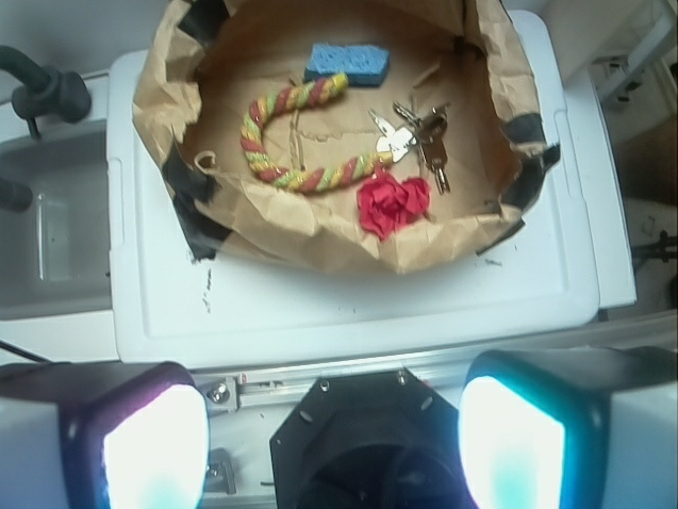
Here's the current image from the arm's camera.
### I need the actual distance from the spot at column 170, row 217 to the spot at column 381, row 349, not the on-screen one. A rough figure will do.
Approximately 22 cm.

### Is the spot at column 358, row 237 nearer to the point the photo was taken from than the spot at column 370, row 128? Answer yes or no.
Yes.

### What is the distance between the camera and the spot at column 573, row 338? A rough figure will do.
Approximately 30 cm.

### What is the depth value of the spot at column 170, row 217? A rough figure will do.
Approximately 31 cm.

### how far away is the spot at column 381, row 349 from the camera in this shot
A rough figure will do.
Approximately 29 cm.

### Compute the norm of the vector from the spot at column 360, row 138 to the spot at column 573, row 338. A rough figure will do.
Approximately 25 cm.

